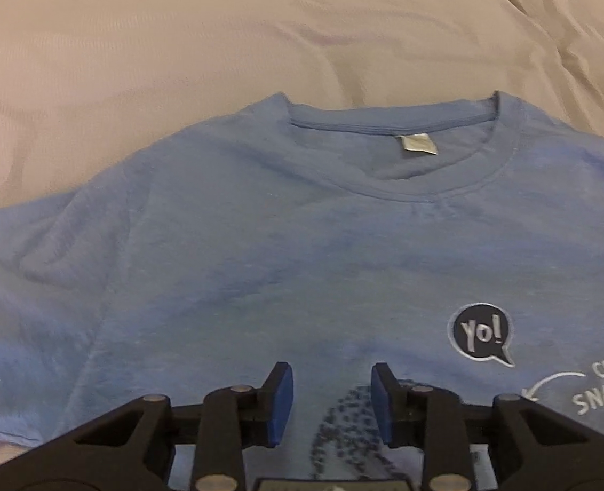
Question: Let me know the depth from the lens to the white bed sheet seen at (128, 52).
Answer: about 13.6 in

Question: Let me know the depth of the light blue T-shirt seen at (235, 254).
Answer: about 8.6 in

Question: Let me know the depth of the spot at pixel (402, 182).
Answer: about 10.1 in

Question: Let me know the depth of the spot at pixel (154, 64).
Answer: about 13.0 in

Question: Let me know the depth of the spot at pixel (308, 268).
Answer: about 8.5 in

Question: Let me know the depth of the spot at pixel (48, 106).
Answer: about 11.9 in

